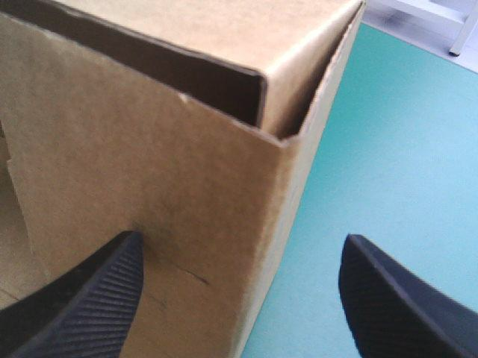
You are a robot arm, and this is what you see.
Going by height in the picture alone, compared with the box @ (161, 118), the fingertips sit lower.
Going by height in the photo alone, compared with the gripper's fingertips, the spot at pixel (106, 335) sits lower.
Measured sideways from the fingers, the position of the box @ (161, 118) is 2 cm to the left.
